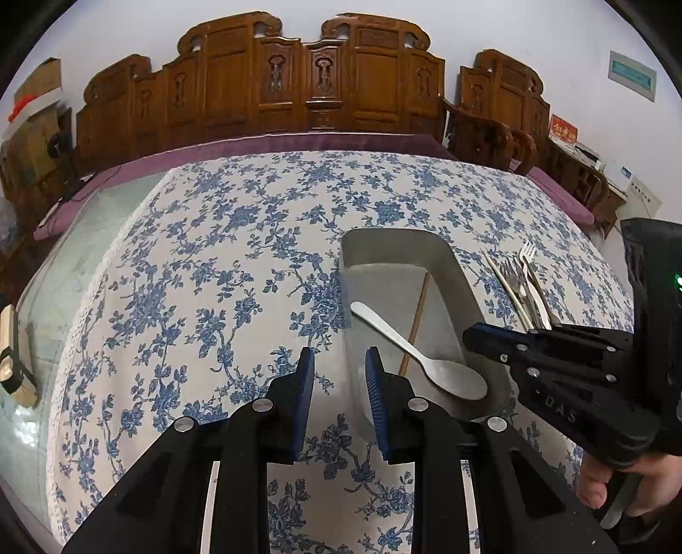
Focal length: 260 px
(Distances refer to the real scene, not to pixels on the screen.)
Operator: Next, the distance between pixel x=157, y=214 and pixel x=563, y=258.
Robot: The 3D distance between pixel x=157, y=214 and pixel x=563, y=258 comes to 77.7 centimeters.
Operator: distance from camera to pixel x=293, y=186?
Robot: Looking through the camera, pixel x=293, y=186 is about 44.3 centimeters away.
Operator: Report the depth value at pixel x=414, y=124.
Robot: From where the picture was taken, pixel x=414, y=124 is about 106.3 centimeters away.
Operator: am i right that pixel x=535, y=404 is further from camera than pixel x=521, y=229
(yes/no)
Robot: no
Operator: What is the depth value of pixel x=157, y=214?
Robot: Judging by eye, pixel x=157, y=214 is 38.0 centimeters from the camera.
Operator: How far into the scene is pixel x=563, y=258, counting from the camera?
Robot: Relative to the camera, pixel x=563, y=258 sits at a depth of 37.5 centimeters.
